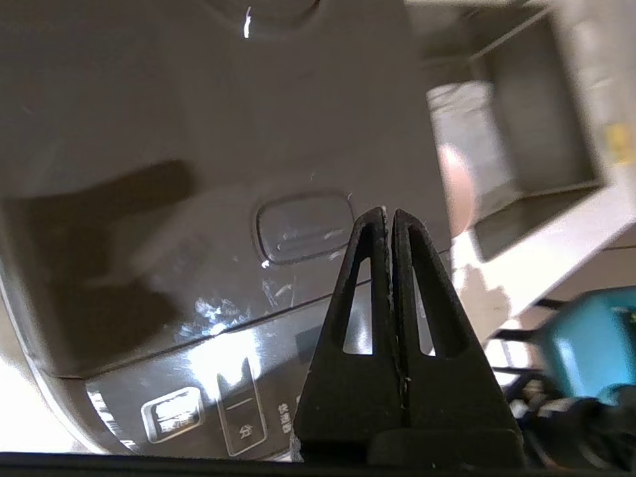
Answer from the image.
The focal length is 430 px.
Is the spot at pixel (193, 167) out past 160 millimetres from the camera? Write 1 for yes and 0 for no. 1
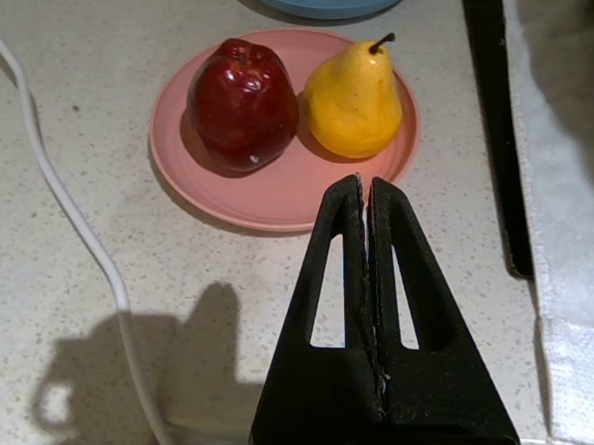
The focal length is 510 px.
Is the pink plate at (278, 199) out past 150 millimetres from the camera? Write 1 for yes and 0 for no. 1
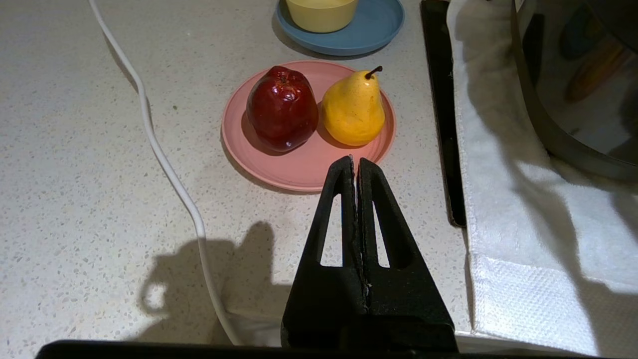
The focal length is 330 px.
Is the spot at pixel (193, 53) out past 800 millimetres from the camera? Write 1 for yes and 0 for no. 0
